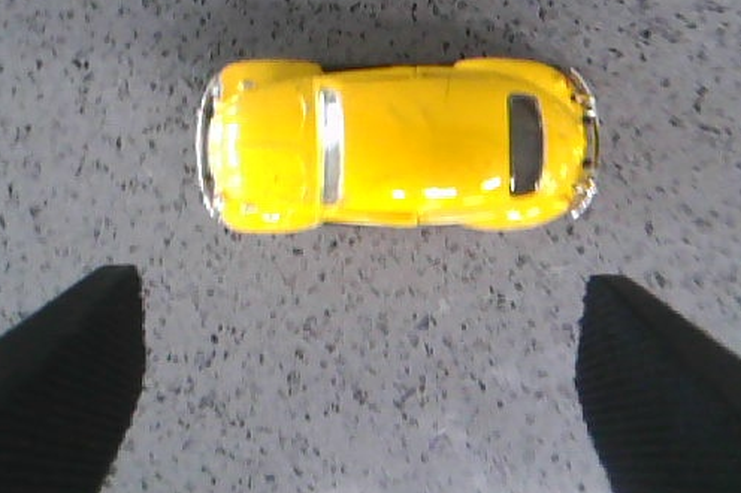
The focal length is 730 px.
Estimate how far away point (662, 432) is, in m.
0.09
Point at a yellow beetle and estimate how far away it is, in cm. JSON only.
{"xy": [483, 144], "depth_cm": 18.5}
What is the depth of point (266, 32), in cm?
22.3
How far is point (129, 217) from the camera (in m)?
0.23
